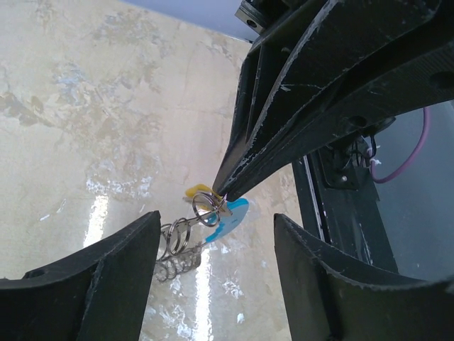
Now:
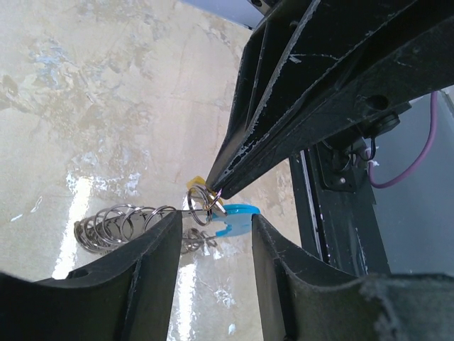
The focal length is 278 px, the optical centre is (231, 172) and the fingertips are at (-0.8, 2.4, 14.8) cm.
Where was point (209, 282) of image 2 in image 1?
[218, 274]
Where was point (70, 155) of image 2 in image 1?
[89, 162]
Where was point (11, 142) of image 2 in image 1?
[39, 152]
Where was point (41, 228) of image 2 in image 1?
[66, 226]
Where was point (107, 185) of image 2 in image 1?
[122, 188]
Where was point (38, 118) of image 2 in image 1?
[61, 131]
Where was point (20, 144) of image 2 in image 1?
[46, 154]
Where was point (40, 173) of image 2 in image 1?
[64, 179]
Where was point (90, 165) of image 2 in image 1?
[107, 170]
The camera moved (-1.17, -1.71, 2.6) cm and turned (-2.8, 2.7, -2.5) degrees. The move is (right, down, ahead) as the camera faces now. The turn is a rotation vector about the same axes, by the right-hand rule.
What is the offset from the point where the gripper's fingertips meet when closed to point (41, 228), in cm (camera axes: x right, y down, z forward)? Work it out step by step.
Match in image 1: (66, 226)
Lens distortion: small
Corrected for the turn = (66, 226) rotated by (2.8, -2.7, 2.5) degrees = (47, 206)
Disparity in y = 206 - 228 = -22 px
Pixels from centre = 206 - 172 = 34 px
Depth = (focal length * move down - pixels from centre * move ahead) / disparity = (278 * (-1.71) - 34 * 2.6) / (-22) = (-475.38 - 88.4) / (-22) = -563.78 / (-22) = 25.6 cm
Right of the camera: about -17.8 cm
Down from the camera: about 5.2 cm
From the fingertips = (right, down, depth) - fingertips = (-17.8, 5.2, 25.6) - (-0.8, 2.4, 14.8) = (-17.0, 2.8, 10.8) cm
Is that point where the fingertips would close? no
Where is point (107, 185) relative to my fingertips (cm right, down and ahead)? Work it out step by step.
Match in image 1: (122, 188)
Lens distortion: small
Corrected for the turn = (122, 188) rotated by (2.8, -2.7, 2.5) degrees = (106, 169)
Disparity in y = 169 - 185 = -16 px
Pixels from centre = 169 - 172 = -3 px
Depth = (focal length * move down - pixels from centre * move ahead) / disparity = (278 * (-1.71) - (-3) * 2.6) / (-16) = (-475.38 - (-7.8)) / (-16) = -467.58 / (-16) = 29.2 cm
Right of the camera: about -13.2 cm
Down from the camera: about 1.4 cm
From the fingertips = (right, down, depth) - fingertips = (-13.2, 1.4, 29.2) - (-0.8, 2.4, 14.8) = (-12.4, -1.0, 14.4) cm
Is that point where the fingertips would close? no
